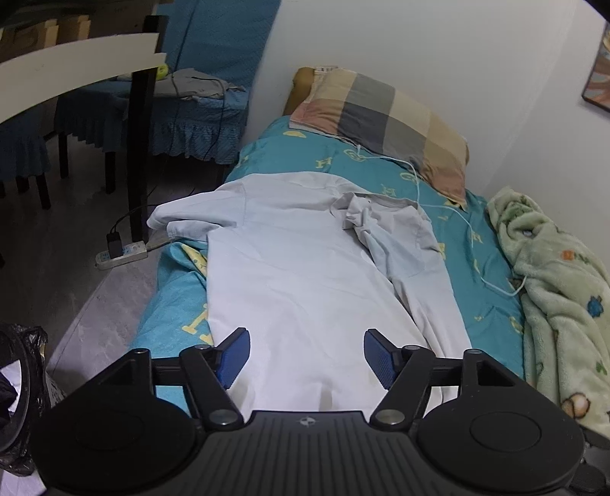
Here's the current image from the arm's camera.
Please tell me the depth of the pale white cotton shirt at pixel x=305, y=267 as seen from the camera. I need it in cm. 38.1 centimetres
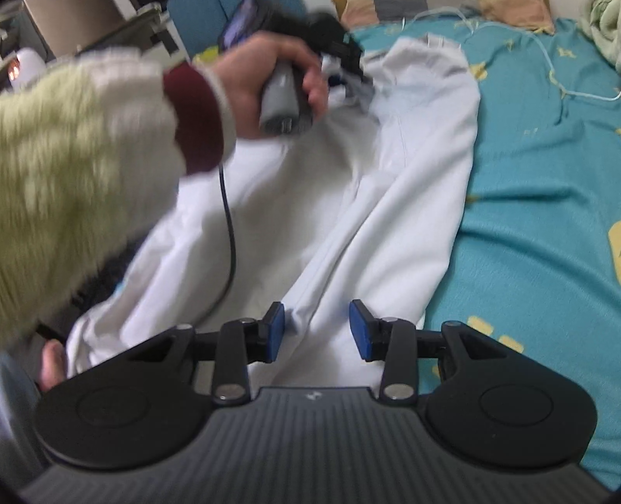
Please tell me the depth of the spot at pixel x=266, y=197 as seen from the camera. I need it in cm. 27.7 centimetres
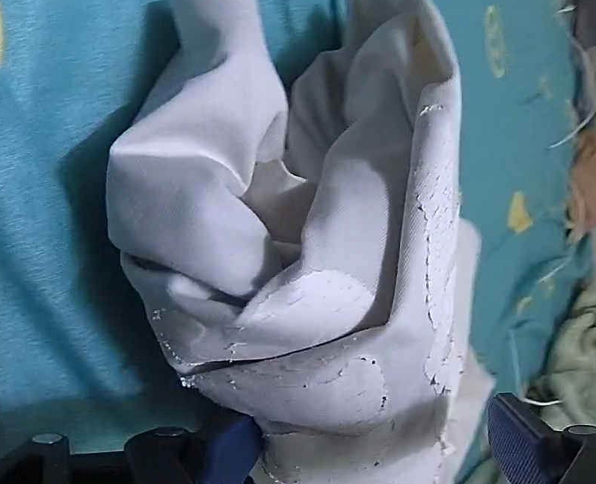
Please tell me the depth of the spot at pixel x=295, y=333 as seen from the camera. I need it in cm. 12.8 centimetres
